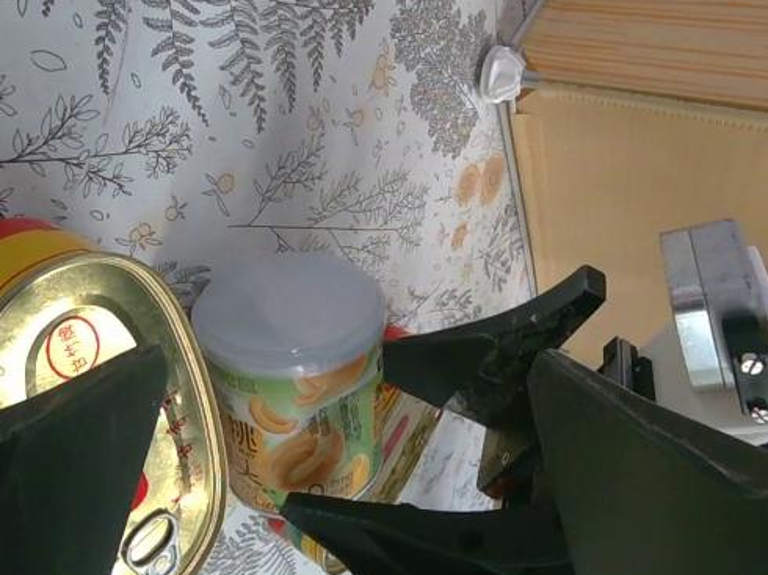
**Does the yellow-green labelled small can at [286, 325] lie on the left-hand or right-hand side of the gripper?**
left

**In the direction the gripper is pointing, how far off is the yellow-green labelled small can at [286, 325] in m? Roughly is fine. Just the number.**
0.05

